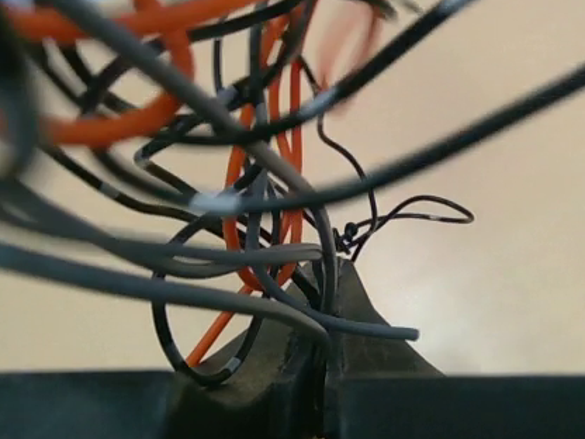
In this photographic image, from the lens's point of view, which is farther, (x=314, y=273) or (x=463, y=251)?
(x=463, y=251)

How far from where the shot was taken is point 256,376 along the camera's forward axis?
7.5 centimetres

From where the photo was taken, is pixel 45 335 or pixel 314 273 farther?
pixel 45 335

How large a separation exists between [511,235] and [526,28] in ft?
0.42

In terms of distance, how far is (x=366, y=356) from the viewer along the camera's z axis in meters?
0.08

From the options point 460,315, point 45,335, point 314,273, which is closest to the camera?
point 314,273

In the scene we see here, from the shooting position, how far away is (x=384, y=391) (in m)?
0.03

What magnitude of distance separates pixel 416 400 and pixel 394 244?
22.8 cm

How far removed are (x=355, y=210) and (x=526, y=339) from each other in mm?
99

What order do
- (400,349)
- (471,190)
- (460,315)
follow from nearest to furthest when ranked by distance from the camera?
(400,349)
(460,315)
(471,190)

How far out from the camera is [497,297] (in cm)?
23.3

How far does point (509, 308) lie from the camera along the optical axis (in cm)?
22.9

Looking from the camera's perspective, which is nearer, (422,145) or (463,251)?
(463,251)

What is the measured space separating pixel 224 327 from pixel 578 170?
0.579 ft

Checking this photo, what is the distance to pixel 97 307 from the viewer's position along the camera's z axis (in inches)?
11.25

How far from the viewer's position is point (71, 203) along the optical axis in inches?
12.75

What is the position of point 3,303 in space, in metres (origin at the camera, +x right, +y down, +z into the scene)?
(-0.148, 0.043, 0.302)

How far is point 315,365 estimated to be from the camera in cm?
8.2

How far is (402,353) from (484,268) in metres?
0.17

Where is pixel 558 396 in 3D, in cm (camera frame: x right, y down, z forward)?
(1.6, 1.1, 3.2)

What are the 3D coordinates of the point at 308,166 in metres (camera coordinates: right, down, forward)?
(0.009, -0.028, 0.291)

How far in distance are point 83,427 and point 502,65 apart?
0.979 ft

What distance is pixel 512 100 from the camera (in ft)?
0.88
